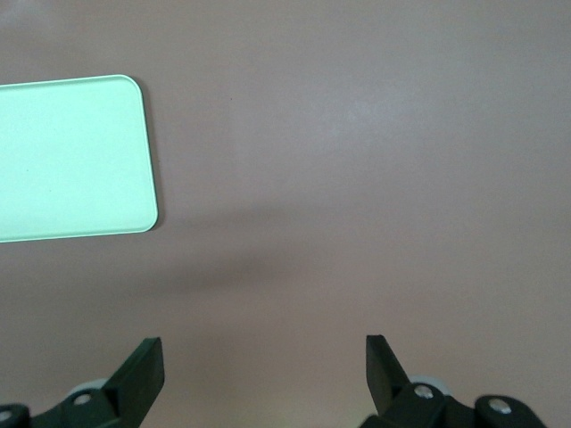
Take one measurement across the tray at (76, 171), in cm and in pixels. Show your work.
True span ~ 26.8 cm
Edge pixels: (68, 79), (79, 236)
Apparent span = sqrt((79 - 68)**2 + (236 - 79)**2) = 157 px
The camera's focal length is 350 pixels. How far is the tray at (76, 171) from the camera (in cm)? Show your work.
Depth = focal length * true span / apparent span = 350 * 26.8 / 157 = 59.7 cm
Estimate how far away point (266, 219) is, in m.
0.60
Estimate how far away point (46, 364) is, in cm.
66.2
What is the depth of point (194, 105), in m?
0.58
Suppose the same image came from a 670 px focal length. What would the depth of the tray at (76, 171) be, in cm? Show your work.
Depth = focal length * true span / apparent span = 670 * 26.8 / 157 = 114.4 cm
